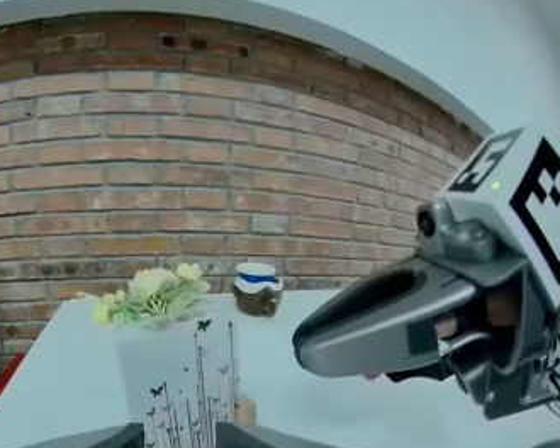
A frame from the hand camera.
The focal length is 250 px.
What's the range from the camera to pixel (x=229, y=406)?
Roughly 16 centimeters
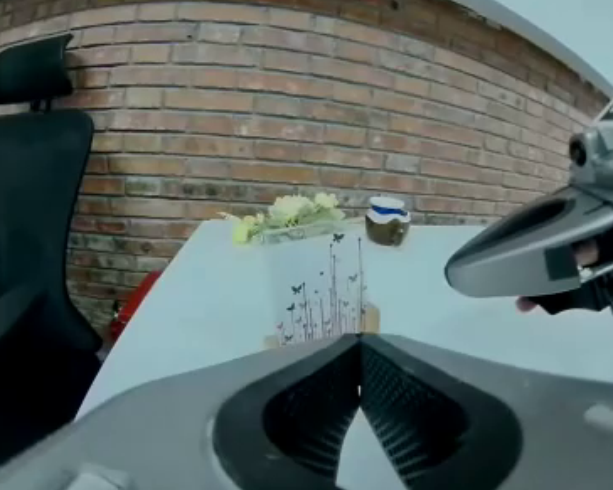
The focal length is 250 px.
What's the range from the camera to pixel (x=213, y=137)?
Roughly 63 centimeters
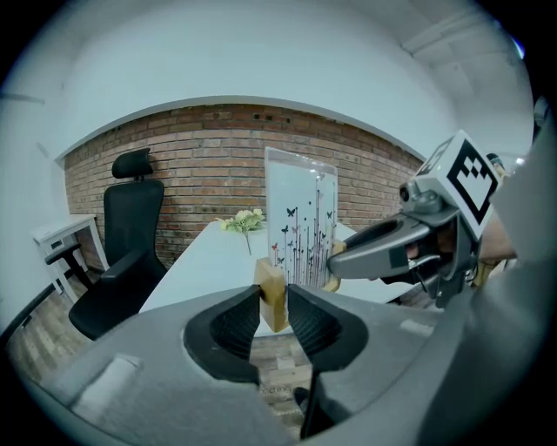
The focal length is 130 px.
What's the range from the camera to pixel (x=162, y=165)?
Roughly 65 centimeters
